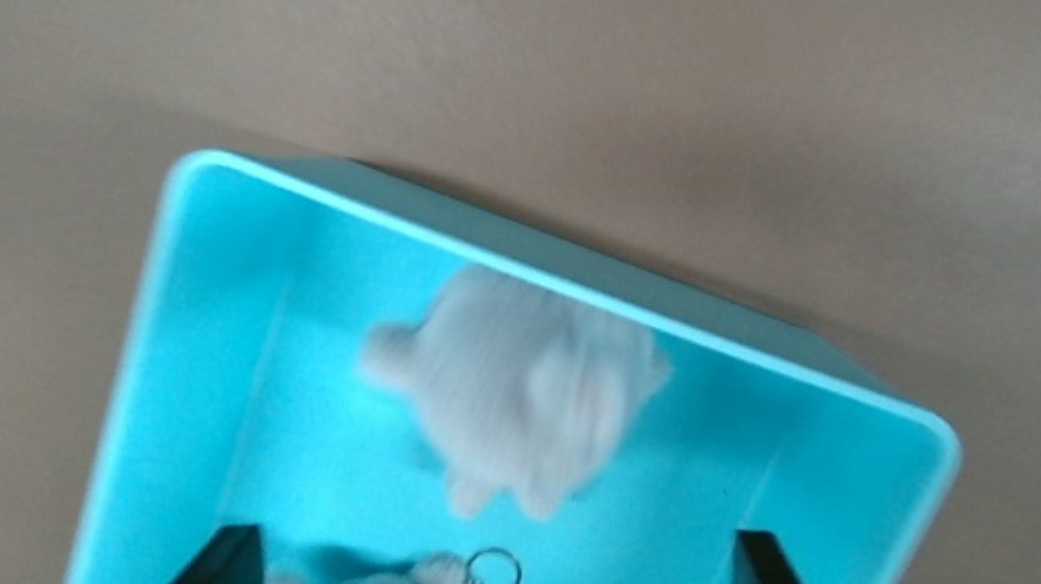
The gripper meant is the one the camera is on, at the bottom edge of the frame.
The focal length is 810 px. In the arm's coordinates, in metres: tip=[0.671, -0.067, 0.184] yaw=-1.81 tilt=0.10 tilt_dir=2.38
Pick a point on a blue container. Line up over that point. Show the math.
Blue container: pixel (246, 419)
Spot straight below the gripper: (534, 398)
Gap right in the picture ≈ -0.133 m
Gap up in the picture ≈ -0.033 m
Picture right, in the arm's axes = (cos(yaw), sin(yaw)) = (cos(-1.81), sin(-1.81)) = (-0.237, -0.972)
Picture up, in the arm's axes = (-sin(yaw), cos(yaw)) = (0.972, -0.237)
Move = gap right × picture right + gap up × picture up = -0.133 × (-0.237, -0.972) + (-0.033) × (0.972, -0.237) = (-0.001, 0.137) m
New position = tip + move = (0.671, -0.067) + (-0.001, 0.137) = (0.670, 0.070) m
Length of the move = √((-0.001)² + 0.137²) = 0.137 m
Lined up before moving (within 0.02 m)? 0.137 ≥ 0.02, so no
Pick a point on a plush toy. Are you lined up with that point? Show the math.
Plush toy: pixel (526, 382)
Spot straight below the gripper: (534, 398)
Gap right in the picture ≈ -0.003 m
Gap up in the picture ≈ 0.007 m
Picture right, in the arm's axes = (cos(yaw), sin(yaw)) = (cos(-1.81), sin(-1.81)) = (-0.237, -0.972)
Picture up, in the arm's axes = (-sin(yaw), cos(yaw)) = (0.972, -0.237)
Move = gap right × picture right + gap up × picture up = -0.003 × (-0.237, -0.972) + 0.007 × (0.972, -0.237) = (0.008, 0.001) m
New position = tip + move = (0.671, -0.067) + (0.008, 0.001) = (0.679, -0.066) m
Length of the move = √(0.008² + 0.001²) = 0.008 m
Lined up (within 0.02 m)? 0.008 < 0.02, so yes
